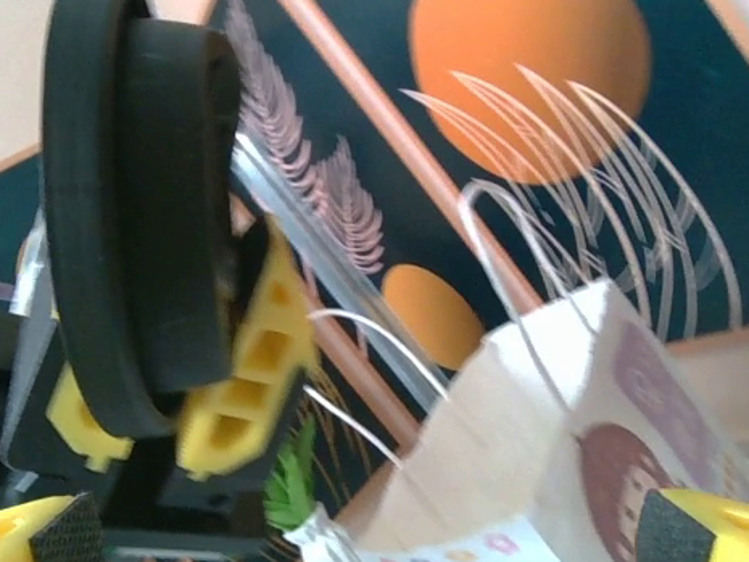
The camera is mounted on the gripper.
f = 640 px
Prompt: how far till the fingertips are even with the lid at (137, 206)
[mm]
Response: Approximately 24 mm

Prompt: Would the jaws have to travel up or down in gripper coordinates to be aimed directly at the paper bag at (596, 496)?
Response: Down

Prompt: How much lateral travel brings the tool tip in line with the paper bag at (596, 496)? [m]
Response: Right: 0.104 m

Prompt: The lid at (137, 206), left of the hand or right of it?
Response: Left

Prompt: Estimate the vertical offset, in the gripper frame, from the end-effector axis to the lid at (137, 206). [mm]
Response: Up: 41 mm

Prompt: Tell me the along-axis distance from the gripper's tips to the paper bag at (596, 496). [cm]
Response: Approximately 14.2 cm

